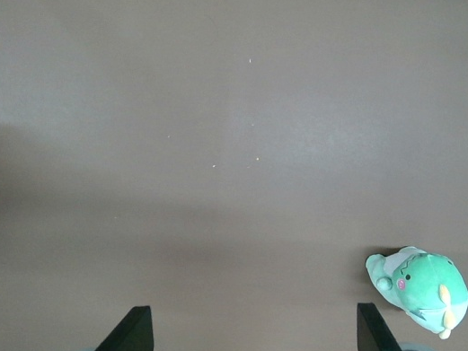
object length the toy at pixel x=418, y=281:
14.8 cm
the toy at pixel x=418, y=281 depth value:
49.5 cm
